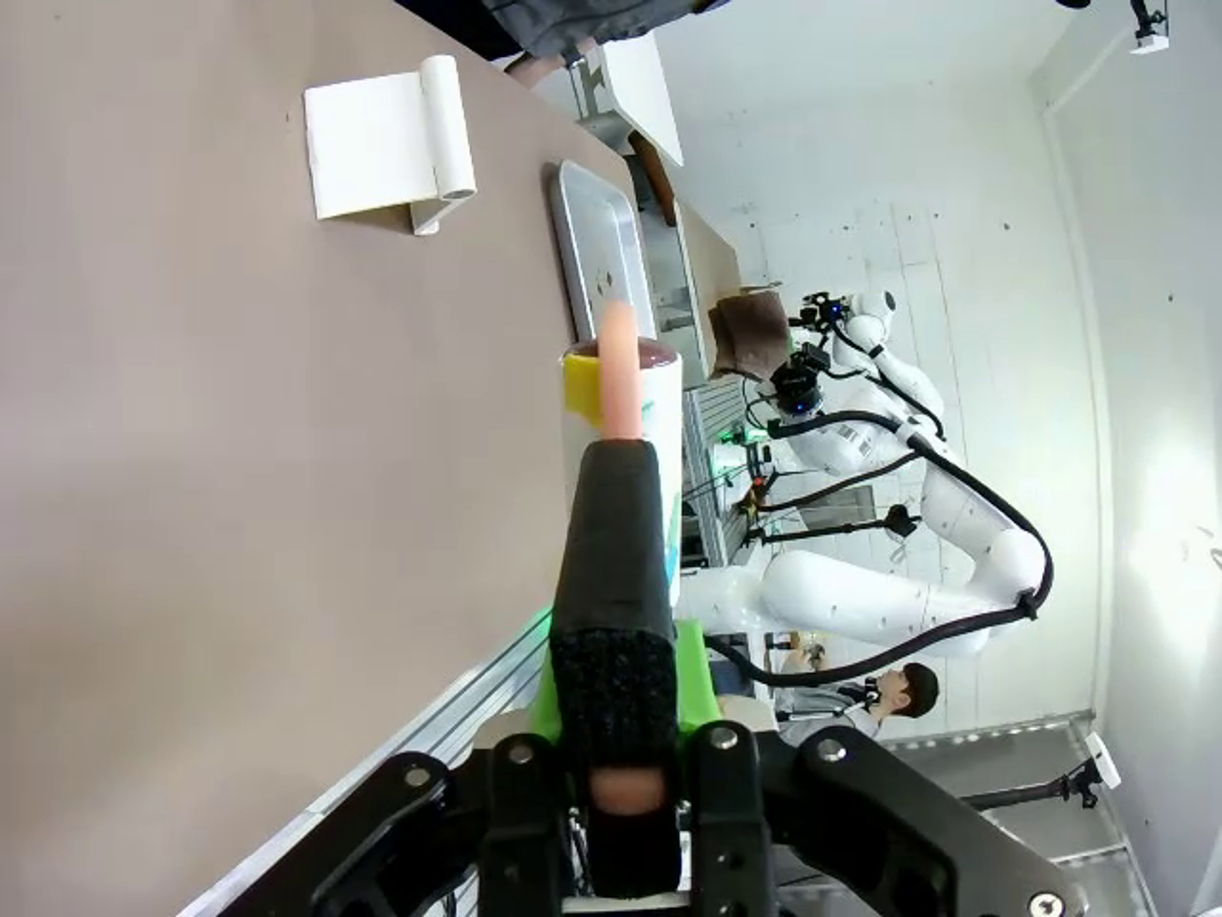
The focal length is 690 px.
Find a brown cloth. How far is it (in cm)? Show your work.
Pixel: (749, 323)
Endpoints: (716, 338), (788, 333)
Size in the image = sqrt((788 - 716)**2 + (338 - 333)**2) = 72 px
Real size ~ 11.3 cm
Depth = focal length * real size / size in the image = 690 * 11.3 / 72 = 108.3 cm
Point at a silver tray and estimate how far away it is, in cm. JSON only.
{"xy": [592, 211], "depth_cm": 95.9}
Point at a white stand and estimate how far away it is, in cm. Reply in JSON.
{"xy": [388, 144], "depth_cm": 41.9}
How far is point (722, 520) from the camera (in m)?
2.32
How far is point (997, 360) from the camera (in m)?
3.47
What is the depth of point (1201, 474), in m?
2.15
